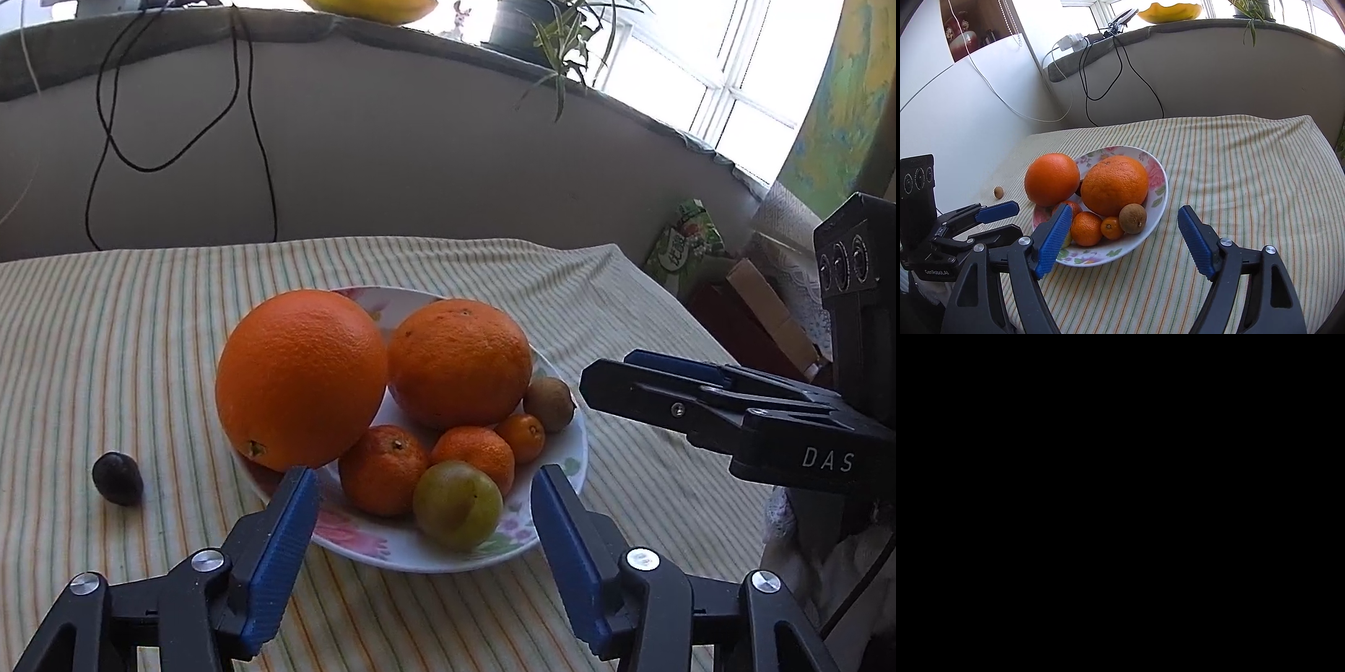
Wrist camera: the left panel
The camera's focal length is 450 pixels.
### To pick up the brown kiwi-like fruit @ x=548, y=404, how wide is it across? (Unit: cm)
2.7

### Give me the depth of the green plum @ x=457, y=505. (Unit: cm)
14.9

### What's the range from the camera to the potted plant @ x=543, y=16? (Unit: cm)
43.0

